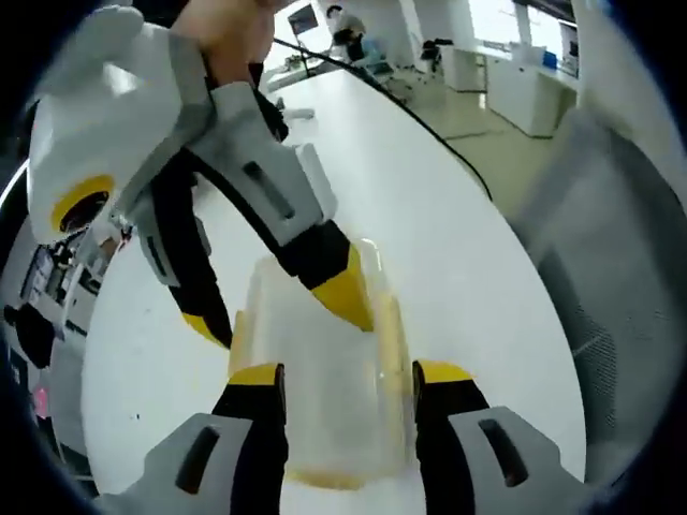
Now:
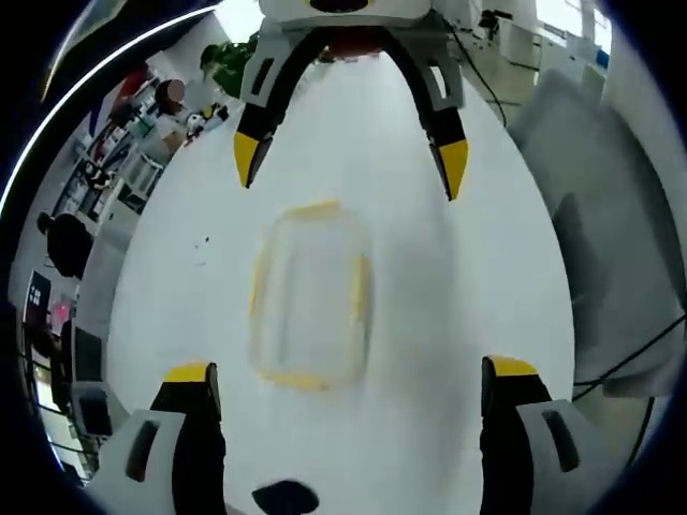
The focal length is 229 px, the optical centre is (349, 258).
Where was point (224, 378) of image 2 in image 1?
out of view
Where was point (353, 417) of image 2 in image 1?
out of view
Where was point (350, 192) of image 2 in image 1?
hidden
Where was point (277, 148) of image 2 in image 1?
hidden
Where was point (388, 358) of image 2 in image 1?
out of view
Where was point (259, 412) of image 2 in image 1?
out of view
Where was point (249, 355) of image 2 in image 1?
out of view
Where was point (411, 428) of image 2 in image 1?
out of view
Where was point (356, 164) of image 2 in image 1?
[274, 351]
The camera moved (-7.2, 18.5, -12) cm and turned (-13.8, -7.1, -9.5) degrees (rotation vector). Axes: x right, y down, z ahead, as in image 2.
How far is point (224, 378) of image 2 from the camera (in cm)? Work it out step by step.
In image 1: out of view, so can't triangulate
Depth ~ 26.7 cm
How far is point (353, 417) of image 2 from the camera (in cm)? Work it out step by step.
In image 1: out of view, so can't triangulate
Depth ~ 21.0 cm
